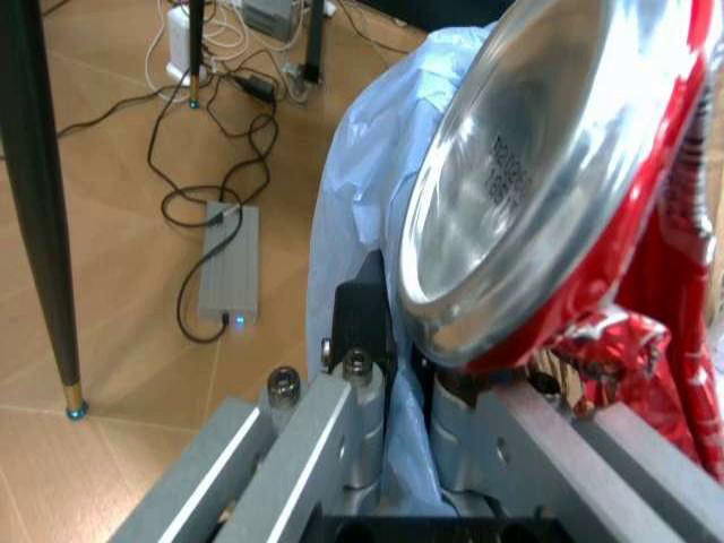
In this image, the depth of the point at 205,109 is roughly 45.8 inches.
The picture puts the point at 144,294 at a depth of 33.2 inches.
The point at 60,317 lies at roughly 21.2 inches from the camera.
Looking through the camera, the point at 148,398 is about 29.5 inches away.
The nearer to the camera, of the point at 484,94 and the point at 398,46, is the point at 484,94.
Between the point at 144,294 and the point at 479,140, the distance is 36.2 inches.
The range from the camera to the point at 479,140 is 3.6 inches.
